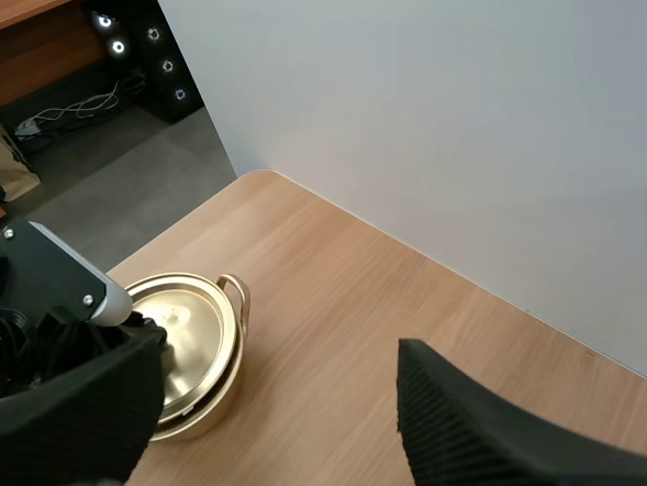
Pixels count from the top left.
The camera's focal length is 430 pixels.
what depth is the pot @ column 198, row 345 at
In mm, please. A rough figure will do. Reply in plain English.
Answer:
Somewhere near 435mm.
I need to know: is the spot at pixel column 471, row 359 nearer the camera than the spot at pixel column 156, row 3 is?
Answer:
yes
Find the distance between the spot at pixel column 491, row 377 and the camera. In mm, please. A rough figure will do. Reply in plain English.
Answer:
About 441mm from the camera.
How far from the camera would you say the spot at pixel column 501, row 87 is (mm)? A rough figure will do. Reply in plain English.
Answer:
Approximately 329mm.
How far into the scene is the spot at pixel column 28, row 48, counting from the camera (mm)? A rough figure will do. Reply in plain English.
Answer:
2274mm or so.
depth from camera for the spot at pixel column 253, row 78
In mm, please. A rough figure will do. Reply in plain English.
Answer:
It's about 581mm away.
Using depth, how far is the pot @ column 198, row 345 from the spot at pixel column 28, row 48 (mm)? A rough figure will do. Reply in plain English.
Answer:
Best guess: 2618mm.
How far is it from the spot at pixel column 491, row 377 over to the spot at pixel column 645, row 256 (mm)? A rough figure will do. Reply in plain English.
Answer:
Around 186mm, point to point.
